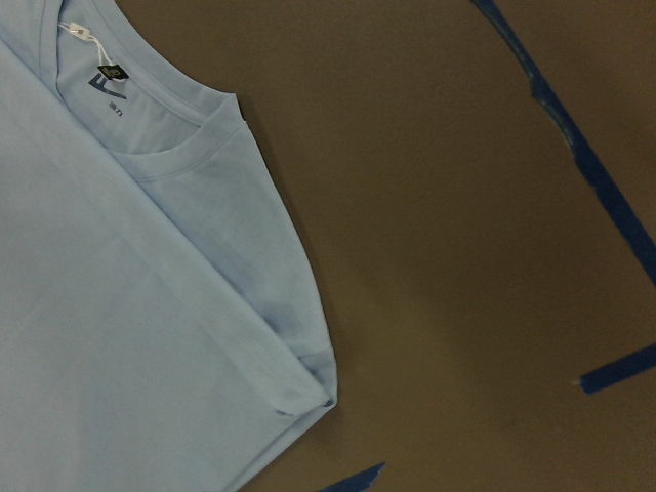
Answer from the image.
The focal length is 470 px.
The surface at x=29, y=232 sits 35.8cm from the camera.
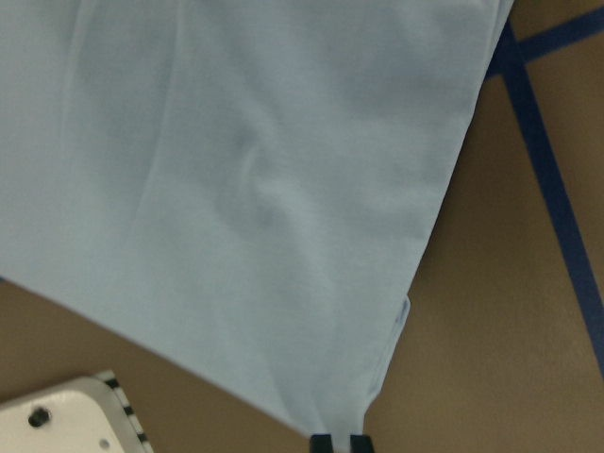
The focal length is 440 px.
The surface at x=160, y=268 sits 23.8cm from the camera.
